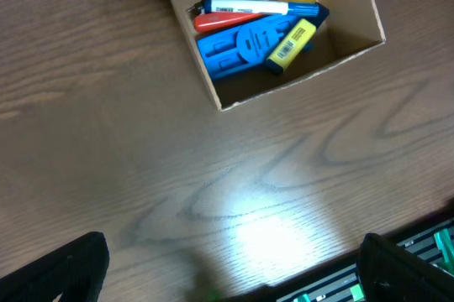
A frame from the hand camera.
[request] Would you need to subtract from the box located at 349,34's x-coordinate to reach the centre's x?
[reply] Yes
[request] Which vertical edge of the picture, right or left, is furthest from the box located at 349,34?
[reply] Left
